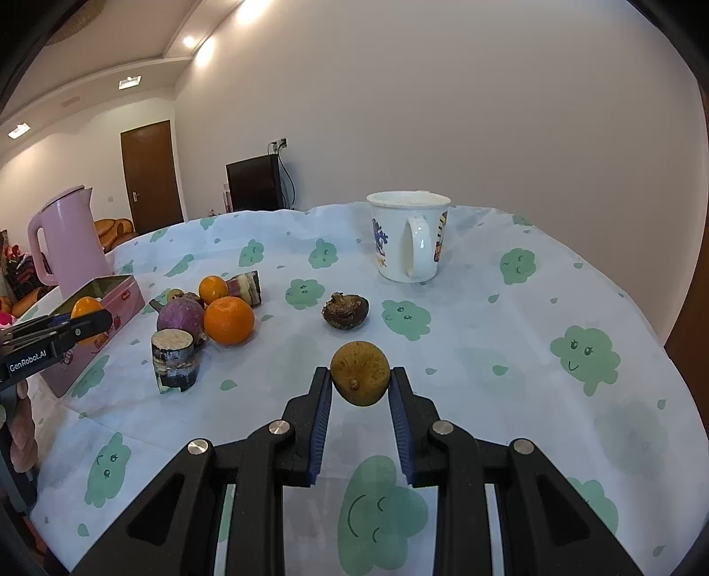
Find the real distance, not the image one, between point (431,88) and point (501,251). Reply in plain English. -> My estimate is 110.9 centimetres.
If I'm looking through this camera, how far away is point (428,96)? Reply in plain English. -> Approximately 94.1 centimetres.
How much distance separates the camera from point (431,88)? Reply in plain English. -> The camera is 90.9 centimetres from point (431,88).
